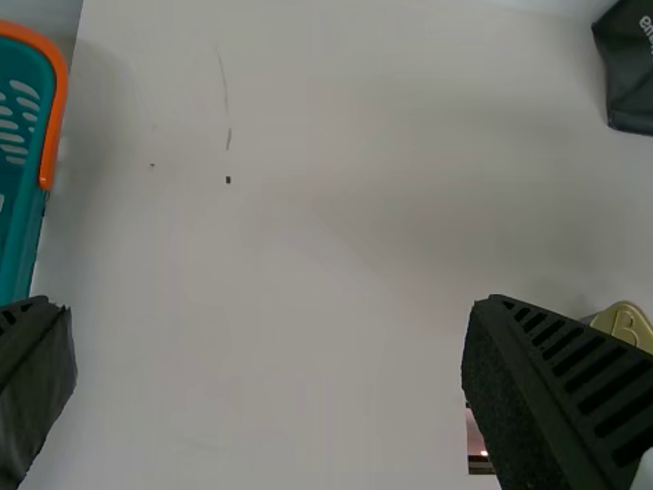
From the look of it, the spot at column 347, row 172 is 17.6 inches from the camera.
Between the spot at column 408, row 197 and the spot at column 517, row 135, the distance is 5.2 inches.
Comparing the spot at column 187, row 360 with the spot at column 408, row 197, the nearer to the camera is the spot at column 187, row 360.
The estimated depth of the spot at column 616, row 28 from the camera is 20.8 inches.
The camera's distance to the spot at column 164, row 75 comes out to 17.3 inches.
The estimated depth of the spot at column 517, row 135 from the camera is 19.8 inches.
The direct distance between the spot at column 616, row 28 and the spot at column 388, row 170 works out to 10.8 inches.
